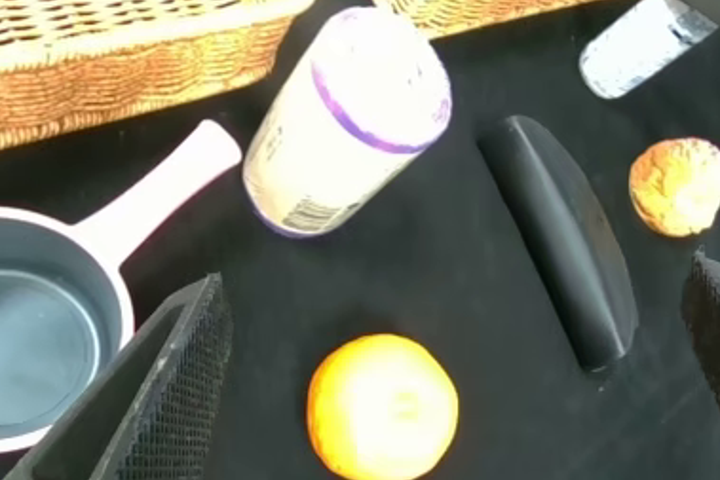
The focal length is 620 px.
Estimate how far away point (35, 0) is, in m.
0.291
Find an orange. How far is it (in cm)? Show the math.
Location: (380, 408)
Edge pixels: (306, 410), (458, 410)
Apparent size = 458 - 306 = 152 px
Real size: about 7.4 cm
Distance from the camera = focal length * real size / apparent size = 620 * 7.4 / 152 = 30.2 cm
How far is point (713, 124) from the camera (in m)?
0.574
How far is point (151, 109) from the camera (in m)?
0.312
